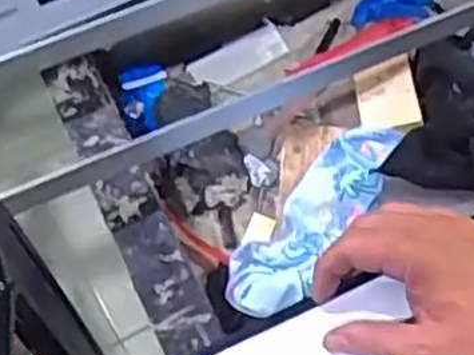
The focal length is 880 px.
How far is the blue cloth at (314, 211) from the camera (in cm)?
71.0
